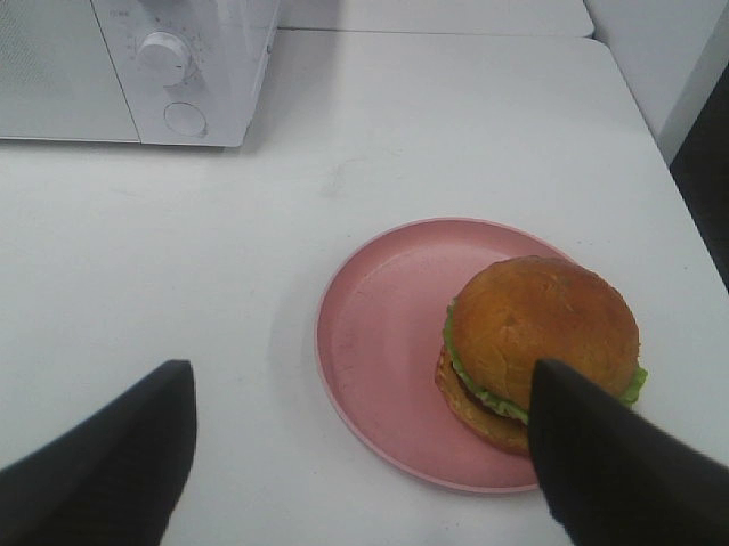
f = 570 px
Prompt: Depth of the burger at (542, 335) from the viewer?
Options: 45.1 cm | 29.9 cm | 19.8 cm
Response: 29.9 cm

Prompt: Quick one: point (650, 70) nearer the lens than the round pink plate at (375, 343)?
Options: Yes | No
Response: No

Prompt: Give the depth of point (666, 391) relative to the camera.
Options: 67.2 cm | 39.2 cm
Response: 39.2 cm

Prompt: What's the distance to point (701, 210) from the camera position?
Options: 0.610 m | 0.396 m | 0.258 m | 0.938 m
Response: 0.610 m

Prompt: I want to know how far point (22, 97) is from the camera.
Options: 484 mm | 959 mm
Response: 484 mm

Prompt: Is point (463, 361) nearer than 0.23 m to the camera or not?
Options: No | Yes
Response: No

